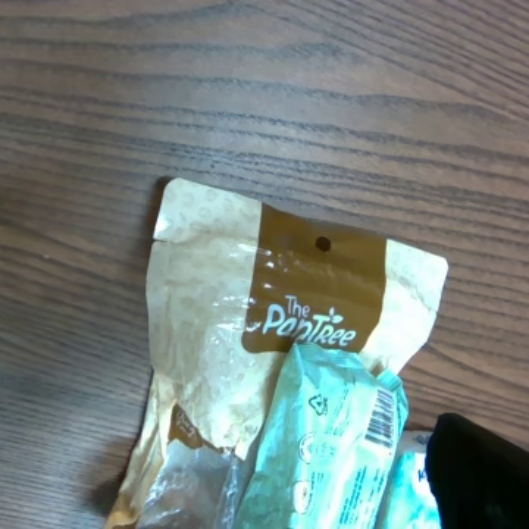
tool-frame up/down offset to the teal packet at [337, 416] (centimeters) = 7.3 down
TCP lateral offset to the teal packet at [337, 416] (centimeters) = 6.1 right
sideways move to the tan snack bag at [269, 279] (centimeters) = 3.2 right
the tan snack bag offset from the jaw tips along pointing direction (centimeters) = 10.7
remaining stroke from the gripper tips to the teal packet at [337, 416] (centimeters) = 8.2
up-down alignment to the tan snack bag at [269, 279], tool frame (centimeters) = 2.1 down
